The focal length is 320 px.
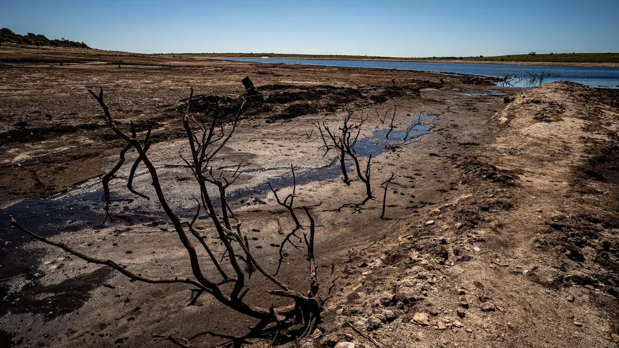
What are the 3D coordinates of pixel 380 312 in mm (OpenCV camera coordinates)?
(767, 1487, 3482)

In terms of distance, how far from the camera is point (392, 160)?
1020 centimetres

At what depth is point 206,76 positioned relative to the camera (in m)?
26.8

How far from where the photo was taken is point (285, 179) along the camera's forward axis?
8628 mm

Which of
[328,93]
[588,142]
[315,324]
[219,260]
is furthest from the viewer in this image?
[328,93]

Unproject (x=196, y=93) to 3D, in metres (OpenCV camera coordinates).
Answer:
(-6.04, -4.29, 17.20)

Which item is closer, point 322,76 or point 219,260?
point 219,260

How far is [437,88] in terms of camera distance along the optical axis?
101 ft

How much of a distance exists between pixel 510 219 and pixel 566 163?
14.9 ft

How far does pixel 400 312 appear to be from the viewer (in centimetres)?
349

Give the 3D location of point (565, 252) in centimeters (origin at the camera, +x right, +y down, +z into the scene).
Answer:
(350, 107, 443)

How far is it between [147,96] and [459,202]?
15.4 meters

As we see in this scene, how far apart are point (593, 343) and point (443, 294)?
1330 mm

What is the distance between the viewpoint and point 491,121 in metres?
16.6

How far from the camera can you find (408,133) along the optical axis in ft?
45.5

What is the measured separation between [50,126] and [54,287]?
28.2ft

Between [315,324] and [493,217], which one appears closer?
[315,324]

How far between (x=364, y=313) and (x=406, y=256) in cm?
146

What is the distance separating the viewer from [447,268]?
13.8 ft

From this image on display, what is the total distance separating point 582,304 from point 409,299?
1.86 m

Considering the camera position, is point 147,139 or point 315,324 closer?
point 315,324

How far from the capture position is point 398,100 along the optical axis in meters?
22.1

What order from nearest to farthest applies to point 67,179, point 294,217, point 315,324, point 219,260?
1. point 315,324
2. point 294,217
3. point 219,260
4. point 67,179
